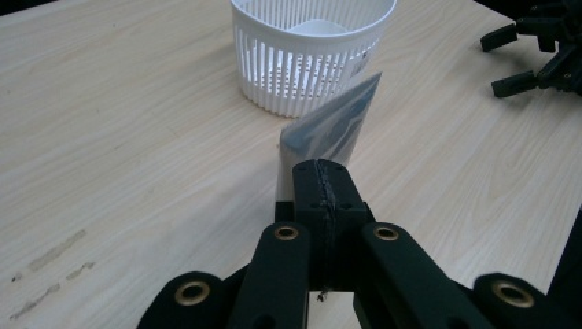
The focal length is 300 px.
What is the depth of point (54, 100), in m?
0.29
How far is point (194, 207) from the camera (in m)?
0.24
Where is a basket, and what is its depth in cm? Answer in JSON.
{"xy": [309, 62], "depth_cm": 24.5}
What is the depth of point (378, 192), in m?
0.27
